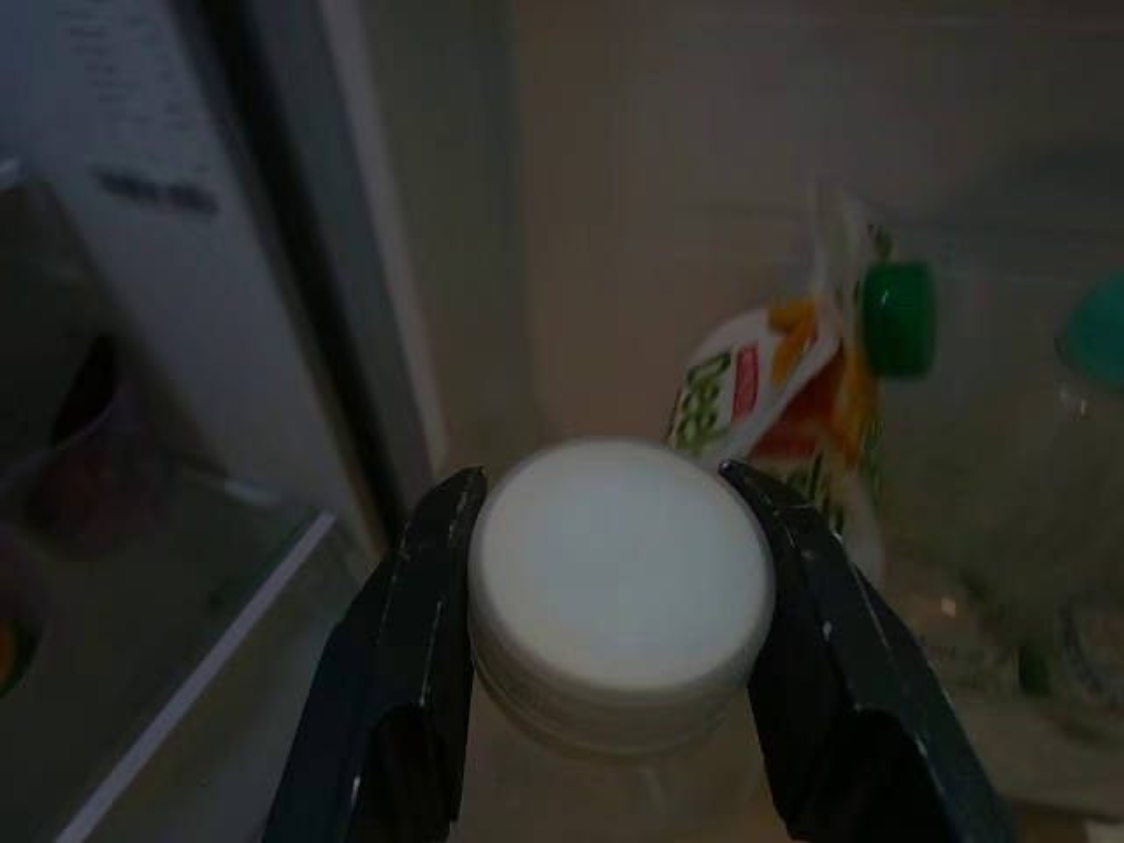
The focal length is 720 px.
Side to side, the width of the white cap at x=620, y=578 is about 3.4 centimetres.
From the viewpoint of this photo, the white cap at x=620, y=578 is 8.0 centimetres away.
